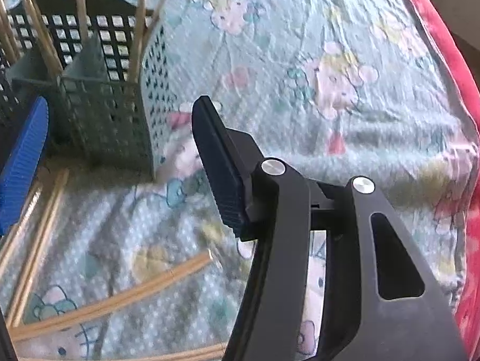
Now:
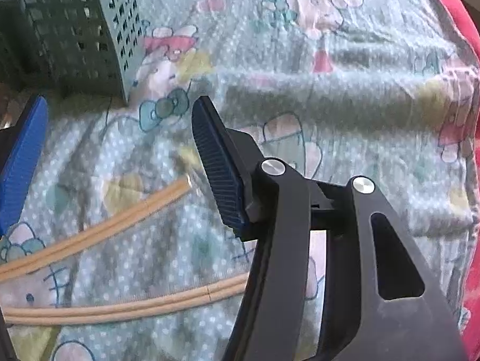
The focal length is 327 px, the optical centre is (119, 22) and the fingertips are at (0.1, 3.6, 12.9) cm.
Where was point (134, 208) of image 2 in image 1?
[160, 277]
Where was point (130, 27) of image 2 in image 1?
[162, 110]
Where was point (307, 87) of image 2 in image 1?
[321, 171]
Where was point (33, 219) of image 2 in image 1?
[65, 282]
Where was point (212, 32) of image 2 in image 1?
[236, 110]
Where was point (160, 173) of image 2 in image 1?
[184, 246]
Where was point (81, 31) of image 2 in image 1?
[115, 105]
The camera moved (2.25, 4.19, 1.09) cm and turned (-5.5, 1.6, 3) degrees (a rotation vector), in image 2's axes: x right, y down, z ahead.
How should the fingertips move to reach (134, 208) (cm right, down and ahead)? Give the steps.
Match in image 1: (160, 277)
Lens distortion: too large to triangulate
Depth by eye ~ 18.0 cm
Right of the camera ~ 0.9 cm
Down from the camera ~ 11.6 cm
From the fingertips = (right, down, depth) - fingertips = (0.9, 11.6, 18.0) - (0.1, 3.6, 12.9) = (0.8, 8.0, 5.1) cm
Would the fingertips close on that exact spot? no
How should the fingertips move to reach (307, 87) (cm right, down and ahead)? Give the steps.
Match in image 1: (321, 171)
Lens distortion: too large to triangulate
Depth by eye ~ 20.4 cm
Right of the camera ~ 13.5 cm
Down from the camera ~ 4.7 cm
From the fingertips = (right, down, depth) - fingertips = (13.5, 4.7, 20.4) - (0.1, 3.6, 12.9) = (13.4, 1.1, 7.5) cm
Would the fingertips close on that exact spot? no
